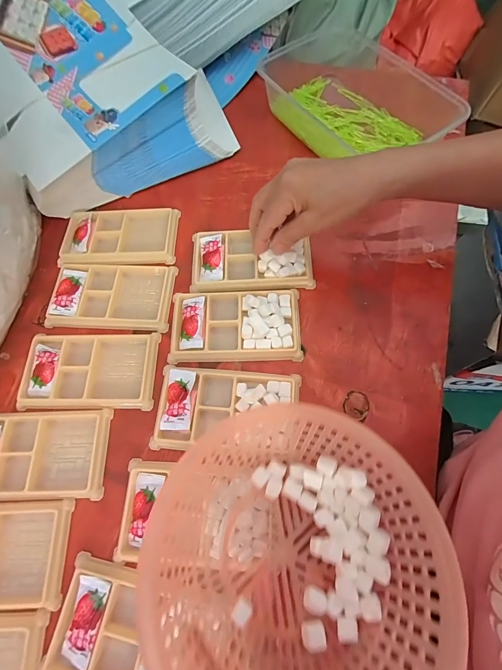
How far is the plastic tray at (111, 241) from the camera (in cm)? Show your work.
Edge pixels: (63, 238), (176, 236)
Actual size ≈ 13.7 cm
Size in pixels = sqrt((176 - 63)^2 + (238 - 236)^2) = 113 px
Focal length ≈ 310 px
Distance = focal length * actual size / size in pixels = 310 * 13.7 / 113 = 37.6 cm
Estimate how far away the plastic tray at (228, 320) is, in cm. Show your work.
Edge pixels: (171, 328), (299, 326)
Actual size ≈ 13.5 cm
Size in pixels = sqrt((299 - 171)^2 + (328 - 326)^2) = 128 px
Distance = focal length * actual size / size in pixels = 310 * 13.5 / 128 = 32.7 cm
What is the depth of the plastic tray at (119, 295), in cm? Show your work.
Edge pixels: (51, 295), (171, 301)
Actual size ≈ 13.4 cm
Size in pixels = sqrt((171 - 51)^2 + (301 - 295)^2) = 120 px
Distance = focal length * actual size / size in pixels = 310 * 13.4 / 120 = 34.6 cm
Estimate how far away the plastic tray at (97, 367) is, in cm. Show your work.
Edge pixels: (23, 370), (156, 370)
Actual size ≈ 13.5 cm
Size in pixels = 156 - 23 = 133 px
Distance = focal length * actual size / size in pixels = 310 * 13.5 / 133 = 31.5 cm
